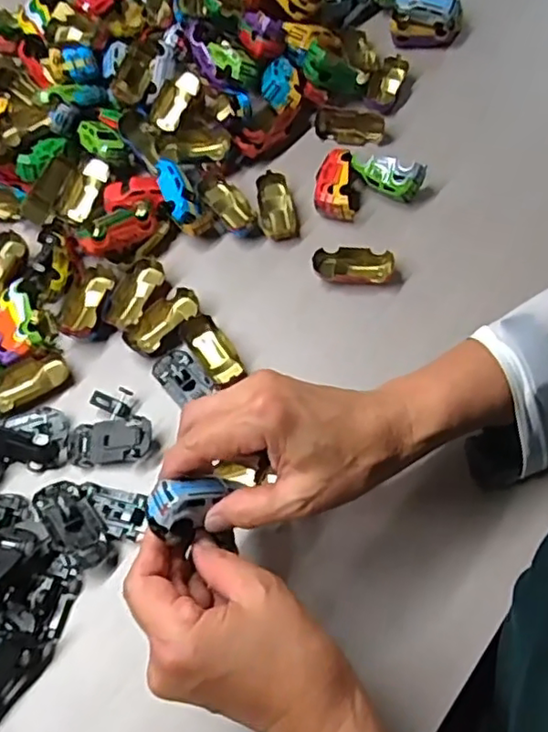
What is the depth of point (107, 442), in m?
0.436
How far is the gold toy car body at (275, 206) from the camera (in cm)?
54.0
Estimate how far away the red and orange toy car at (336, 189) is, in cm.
53.8
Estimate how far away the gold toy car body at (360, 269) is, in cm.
50.8
